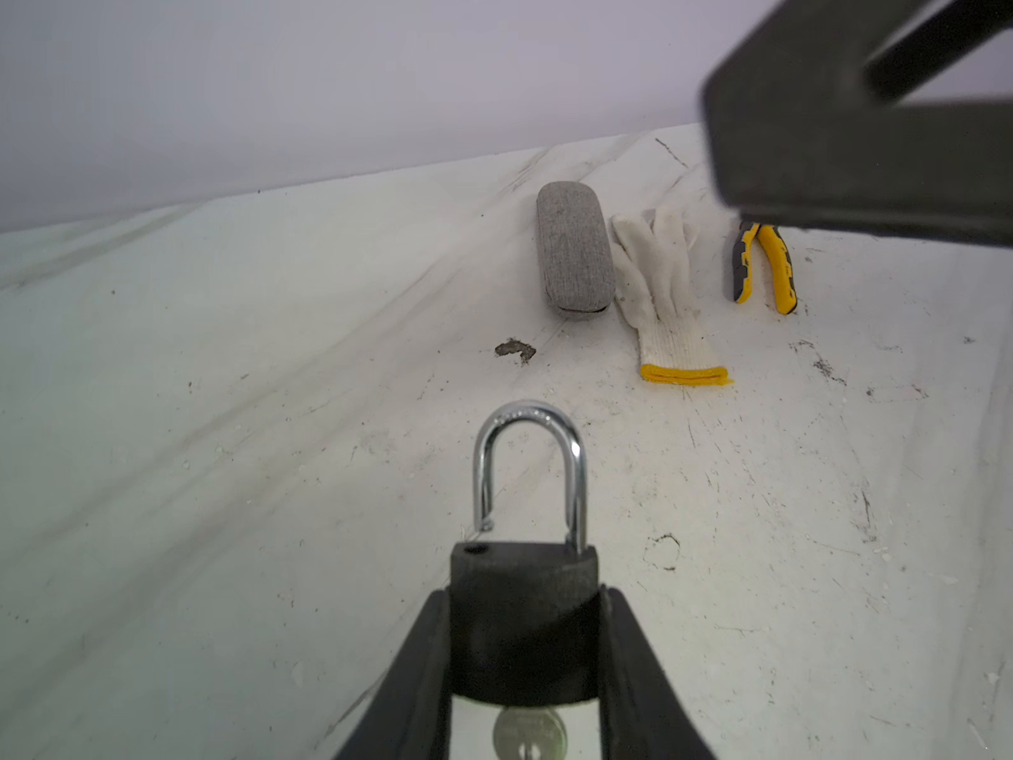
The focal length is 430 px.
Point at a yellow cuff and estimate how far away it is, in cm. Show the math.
Pixel: (685, 377)
Edge pixels: (641, 373), (728, 376)
Size in the image = √((728 - 641)² + (376 - 373)²) = 87 px
Real size ≈ 6.8 cm
Distance from the camera = focal length · real size / size in the image = 430 · 6.8 / 87 = 33.6 cm
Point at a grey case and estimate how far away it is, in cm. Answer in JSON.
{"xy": [573, 247], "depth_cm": 35.8}
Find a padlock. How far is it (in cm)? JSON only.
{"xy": [526, 632], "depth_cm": 8.6}
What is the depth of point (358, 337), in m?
0.334
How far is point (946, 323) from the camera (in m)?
0.394
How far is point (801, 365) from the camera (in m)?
0.350
